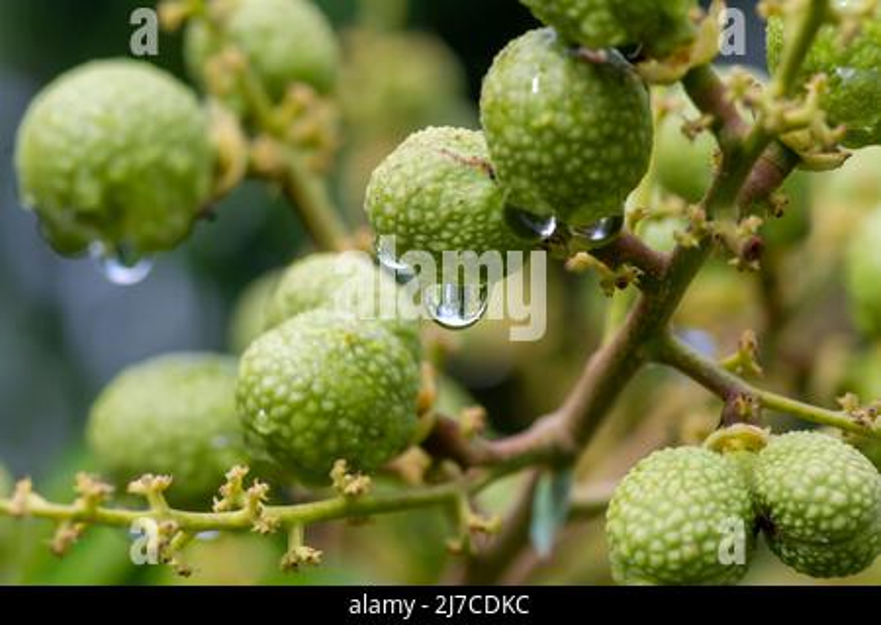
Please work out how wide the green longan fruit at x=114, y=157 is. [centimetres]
1.6 centimetres

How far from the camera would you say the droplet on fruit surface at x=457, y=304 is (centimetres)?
15.0 centimetres

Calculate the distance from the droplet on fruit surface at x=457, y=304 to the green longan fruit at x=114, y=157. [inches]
1.8 inches

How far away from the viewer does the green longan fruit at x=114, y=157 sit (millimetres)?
185 millimetres

